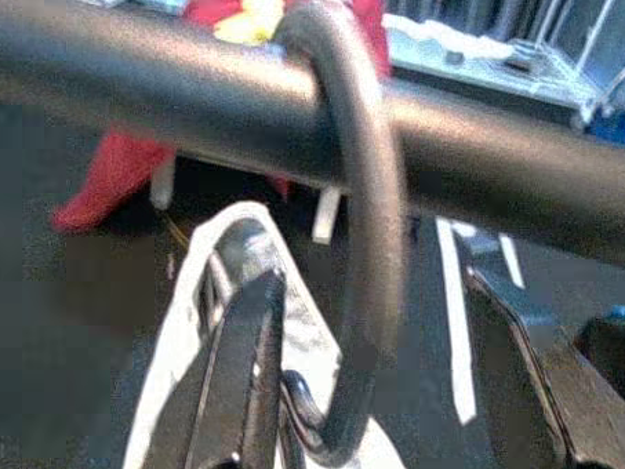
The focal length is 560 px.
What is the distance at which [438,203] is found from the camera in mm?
104

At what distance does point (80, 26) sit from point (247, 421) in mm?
77

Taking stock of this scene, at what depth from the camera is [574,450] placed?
0.067 meters

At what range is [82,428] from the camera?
2.974 feet

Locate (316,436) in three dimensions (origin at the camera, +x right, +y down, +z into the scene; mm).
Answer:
(1, 35, 98)

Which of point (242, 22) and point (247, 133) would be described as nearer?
point (247, 133)

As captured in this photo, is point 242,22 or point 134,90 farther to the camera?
point 242,22

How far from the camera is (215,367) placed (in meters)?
0.079

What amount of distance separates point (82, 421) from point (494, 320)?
959 mm

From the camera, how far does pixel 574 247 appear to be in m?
0.112

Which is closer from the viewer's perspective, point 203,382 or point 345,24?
point 203,382

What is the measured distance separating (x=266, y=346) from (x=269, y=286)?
17 millimetres

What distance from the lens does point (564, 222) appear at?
106 millimetres

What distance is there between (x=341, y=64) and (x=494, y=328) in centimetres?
5.2

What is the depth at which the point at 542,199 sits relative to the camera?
103 millimetres

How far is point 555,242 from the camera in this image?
11.1 centimetres

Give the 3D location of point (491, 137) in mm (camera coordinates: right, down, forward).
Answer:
(34, -18, 101)
